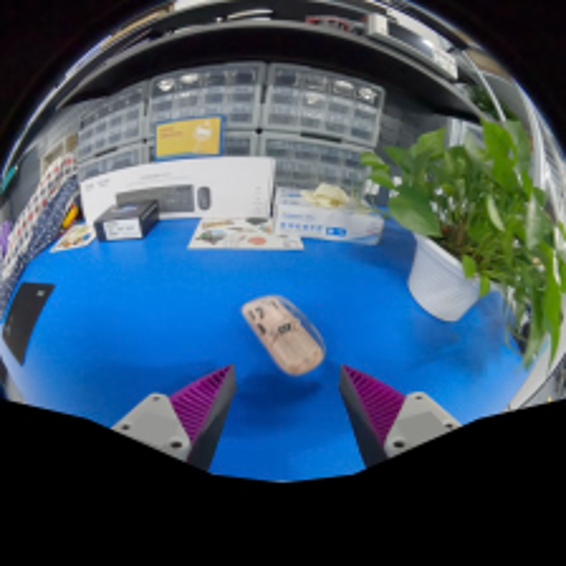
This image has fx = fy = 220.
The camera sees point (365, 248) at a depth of 0.432 m.
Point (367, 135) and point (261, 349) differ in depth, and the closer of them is point (261, 349).
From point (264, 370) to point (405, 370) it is 0.165 m.
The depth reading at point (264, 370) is 0.210 m.
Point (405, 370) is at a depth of 0.217 m.
